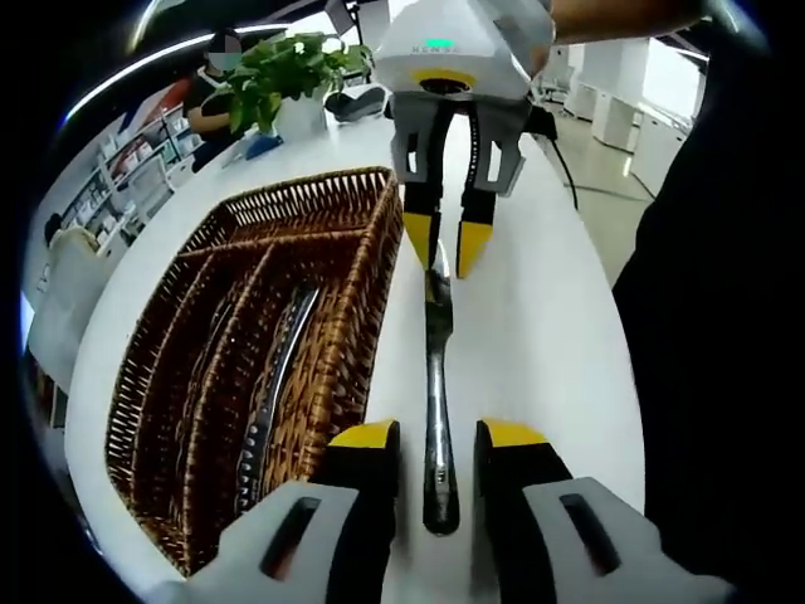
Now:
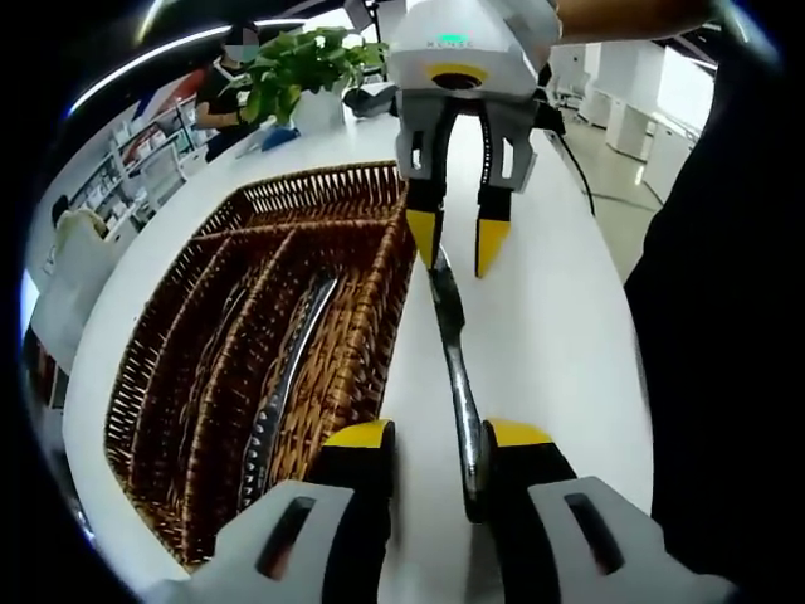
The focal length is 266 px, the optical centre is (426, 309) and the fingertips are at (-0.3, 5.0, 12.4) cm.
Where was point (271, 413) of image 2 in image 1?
[260, 426]
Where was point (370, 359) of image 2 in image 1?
[349, 372]
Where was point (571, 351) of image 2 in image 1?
[559, 354]
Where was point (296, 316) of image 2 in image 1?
[279, 330]
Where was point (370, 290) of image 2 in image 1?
[345, 304]
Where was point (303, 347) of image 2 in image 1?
[287, 361]
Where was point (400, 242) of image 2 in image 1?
[376, 252]
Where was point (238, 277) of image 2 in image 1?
[224, 292]
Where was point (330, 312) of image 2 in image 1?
[312, 325]
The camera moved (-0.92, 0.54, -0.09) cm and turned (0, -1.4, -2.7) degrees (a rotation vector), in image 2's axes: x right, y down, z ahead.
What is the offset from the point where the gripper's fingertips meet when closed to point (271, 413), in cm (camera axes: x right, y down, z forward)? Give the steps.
In image 1: (260, 426)
Lens distortion: too large to triangulate
Depth ~ 14.0 cm
Right of the camera ~ -10.0 cm
Down from the camera ~ 6.7 cm
From the fingertips = (right, down, depth) - fingertips = (-10.0, 6.7, 14.0) - (-0.3, 5.0, 12.4) = (-9.7, 1.7, 1.6) cm
Is that point where the fingertips would close? no
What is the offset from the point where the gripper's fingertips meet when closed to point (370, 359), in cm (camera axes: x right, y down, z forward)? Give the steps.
In image 1: (349, 372)
Lens distortion: too large to triangulate
Depth ~ 13.4 cm
Right of the camera = (x - centre x) * depth / focal length = (370 - 426) * 13.4 / 266 = -2.8 cm
Down from the camera = (y - centre y) * depth / focal length = (359 - 309) * 13.4 / 266 = 2.5 cm
From the fingertips = (right, down, depth) - fingertips = (-2.8, 2.5, 13.4) - (-0.3, 5.0, 12.4) = (-2.5, -2.5, 1.0) cm
Is that point where the fingertips would close? no
